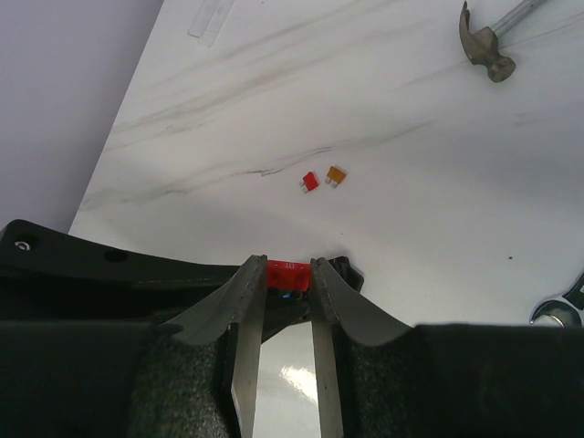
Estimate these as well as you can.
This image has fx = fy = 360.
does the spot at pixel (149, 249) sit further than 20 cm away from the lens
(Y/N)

Y

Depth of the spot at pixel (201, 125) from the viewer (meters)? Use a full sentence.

The spot at pixel (201, 125) has a depth from the camera of 0.513 m.

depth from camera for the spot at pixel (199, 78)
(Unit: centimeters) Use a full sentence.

The z-distance from the camera to the spot at pixel (199, 78) is 53.6 cm.

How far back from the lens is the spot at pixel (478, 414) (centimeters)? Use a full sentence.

Relative to the camera, the spot at pixel (478, 414) sits at a depth of 2.9 cm.

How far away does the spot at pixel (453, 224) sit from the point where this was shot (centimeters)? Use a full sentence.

Relative to the camera, the spot at pixel (453, 224) sits at a depth of 30.6 cm.

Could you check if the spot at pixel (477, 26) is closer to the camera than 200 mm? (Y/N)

N

